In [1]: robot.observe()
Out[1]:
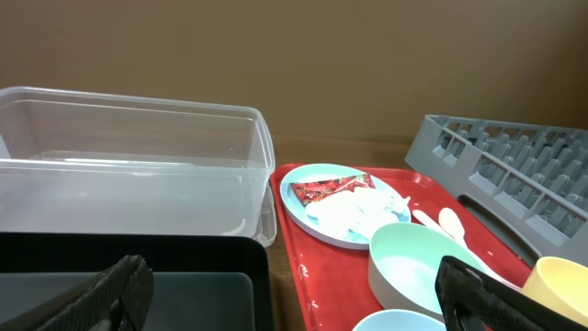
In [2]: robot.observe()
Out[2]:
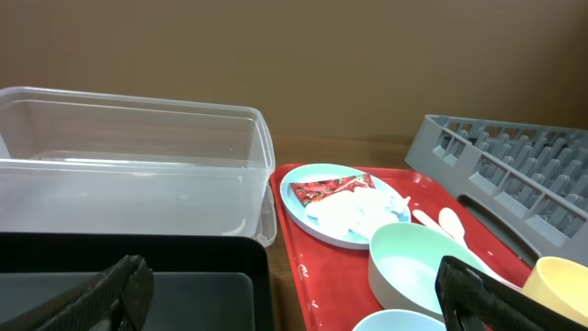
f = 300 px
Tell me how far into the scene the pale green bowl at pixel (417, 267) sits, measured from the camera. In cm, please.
33.4 cm

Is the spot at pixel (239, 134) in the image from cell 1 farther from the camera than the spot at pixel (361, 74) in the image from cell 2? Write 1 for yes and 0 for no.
0

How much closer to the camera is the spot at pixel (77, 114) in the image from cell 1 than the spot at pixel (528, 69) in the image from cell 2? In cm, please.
26.5 cm

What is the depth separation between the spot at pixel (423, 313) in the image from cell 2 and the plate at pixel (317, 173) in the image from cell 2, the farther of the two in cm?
21.2 cm

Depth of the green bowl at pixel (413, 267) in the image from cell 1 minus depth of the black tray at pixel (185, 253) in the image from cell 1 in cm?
4.8 cm

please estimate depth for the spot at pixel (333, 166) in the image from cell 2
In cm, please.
49.0 cm

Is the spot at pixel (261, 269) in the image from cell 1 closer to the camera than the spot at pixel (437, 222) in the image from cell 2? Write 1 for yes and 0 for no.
1

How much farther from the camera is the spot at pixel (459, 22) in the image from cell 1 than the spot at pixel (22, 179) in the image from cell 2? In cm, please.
33.1 cm

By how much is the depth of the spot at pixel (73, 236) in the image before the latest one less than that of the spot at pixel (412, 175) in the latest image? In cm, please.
27.2 cm

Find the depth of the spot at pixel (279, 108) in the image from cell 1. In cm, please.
59.9 cm

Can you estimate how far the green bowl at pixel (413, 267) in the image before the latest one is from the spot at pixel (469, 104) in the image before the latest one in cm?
50.1 cm

